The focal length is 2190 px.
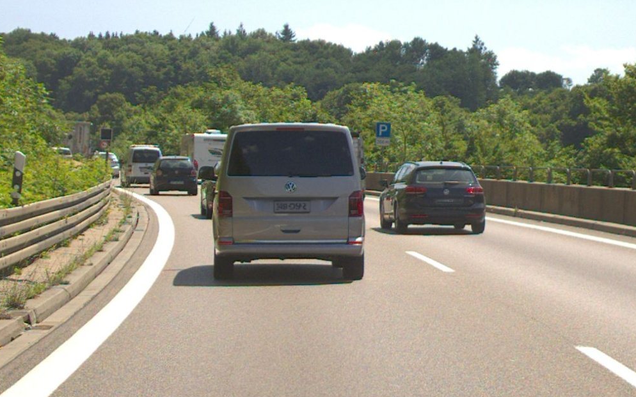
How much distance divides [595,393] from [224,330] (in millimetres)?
5489

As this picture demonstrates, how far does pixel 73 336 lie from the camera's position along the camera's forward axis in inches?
730

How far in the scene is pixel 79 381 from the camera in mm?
14831

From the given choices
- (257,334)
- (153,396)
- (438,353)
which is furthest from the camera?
(257,334)

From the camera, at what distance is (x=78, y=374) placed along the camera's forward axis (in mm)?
15373

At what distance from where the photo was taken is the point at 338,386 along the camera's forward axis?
574 inches

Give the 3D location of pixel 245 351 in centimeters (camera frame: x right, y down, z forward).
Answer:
(-57, 119, 1717)

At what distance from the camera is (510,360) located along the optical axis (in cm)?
1634

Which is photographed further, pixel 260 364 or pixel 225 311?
pixel 225 311

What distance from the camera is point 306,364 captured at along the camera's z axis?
16.1 meters

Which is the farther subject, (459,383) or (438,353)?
(438,353)

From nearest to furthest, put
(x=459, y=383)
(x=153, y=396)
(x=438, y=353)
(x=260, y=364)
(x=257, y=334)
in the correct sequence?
(x=153, y=396) → (x=459, y=383) → (x=260, y=364) → (x=438, y=353) → (x=257, y=334)

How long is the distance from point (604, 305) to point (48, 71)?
40772 mm

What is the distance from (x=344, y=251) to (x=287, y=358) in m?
9.36

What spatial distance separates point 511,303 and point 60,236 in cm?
851

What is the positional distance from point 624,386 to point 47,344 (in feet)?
17.4

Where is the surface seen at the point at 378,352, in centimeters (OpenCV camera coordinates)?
(47, 119, 1701)

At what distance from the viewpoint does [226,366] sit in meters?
16.0

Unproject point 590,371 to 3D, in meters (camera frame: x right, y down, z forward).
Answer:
(1.95, 1.23, 15.64)

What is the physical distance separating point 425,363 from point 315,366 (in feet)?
2.82

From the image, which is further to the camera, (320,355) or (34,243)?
(34,243)

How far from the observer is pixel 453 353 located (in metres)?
17.3

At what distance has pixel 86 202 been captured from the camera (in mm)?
34334
